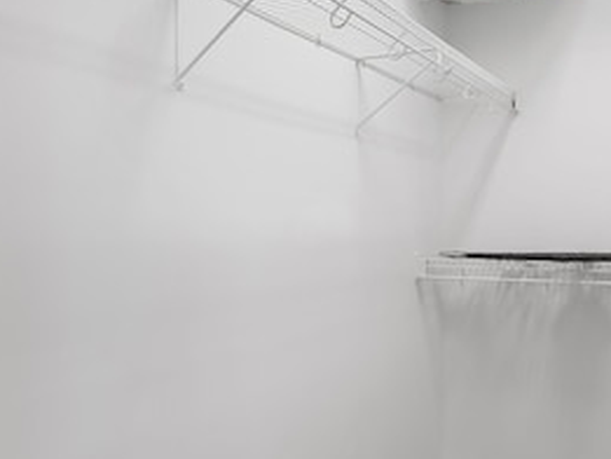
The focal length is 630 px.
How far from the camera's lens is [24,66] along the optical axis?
110 centimetres

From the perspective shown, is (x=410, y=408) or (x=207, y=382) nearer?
(x=207, y=382)

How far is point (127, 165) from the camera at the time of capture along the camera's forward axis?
1.29 m

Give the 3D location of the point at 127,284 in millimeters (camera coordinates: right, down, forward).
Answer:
(-359, 113, 1290)

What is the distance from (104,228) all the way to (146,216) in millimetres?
112

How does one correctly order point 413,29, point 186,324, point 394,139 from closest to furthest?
1. point 186,324
2. point 413,29
3. point 394,139

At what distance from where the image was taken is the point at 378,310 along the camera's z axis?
2.24 metres

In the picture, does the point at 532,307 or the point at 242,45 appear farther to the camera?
the point at 532,307

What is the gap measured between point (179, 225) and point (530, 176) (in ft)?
5.55

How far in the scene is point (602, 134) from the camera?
8.03 feet

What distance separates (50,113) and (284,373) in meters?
0.95

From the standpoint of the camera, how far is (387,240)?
2.32 meters

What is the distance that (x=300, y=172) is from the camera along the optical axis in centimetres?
183

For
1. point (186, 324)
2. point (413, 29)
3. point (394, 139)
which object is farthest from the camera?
point (394, 139)

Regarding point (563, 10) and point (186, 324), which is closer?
point (186, 324)

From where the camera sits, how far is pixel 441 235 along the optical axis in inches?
108

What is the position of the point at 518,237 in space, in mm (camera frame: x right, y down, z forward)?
(886, 36, 2601)

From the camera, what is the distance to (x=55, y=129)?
115cm

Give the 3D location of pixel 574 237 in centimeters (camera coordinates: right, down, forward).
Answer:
(107, 3, 249)

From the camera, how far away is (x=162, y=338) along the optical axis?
53.8 inches

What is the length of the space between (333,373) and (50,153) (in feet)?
3.78

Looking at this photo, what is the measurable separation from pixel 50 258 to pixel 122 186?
219mm

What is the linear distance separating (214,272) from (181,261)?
115 mm
